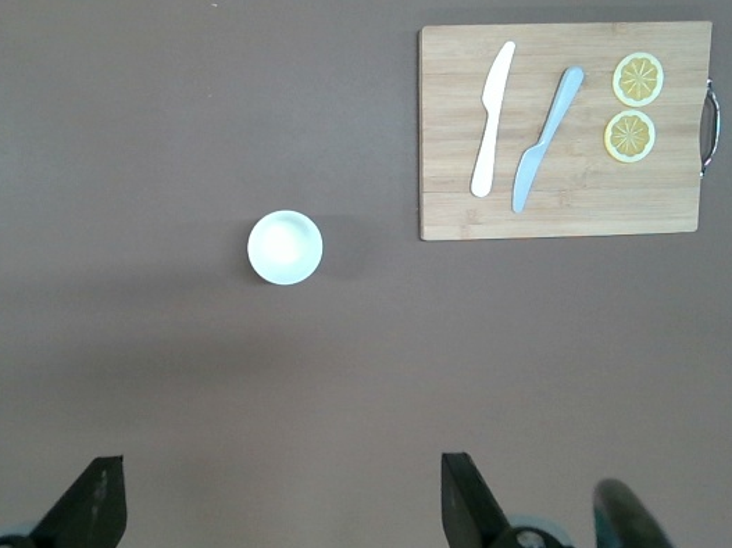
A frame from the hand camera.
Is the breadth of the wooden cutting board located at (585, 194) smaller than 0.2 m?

No

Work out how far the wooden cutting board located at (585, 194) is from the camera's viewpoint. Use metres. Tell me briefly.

Roughly 0.621 m.

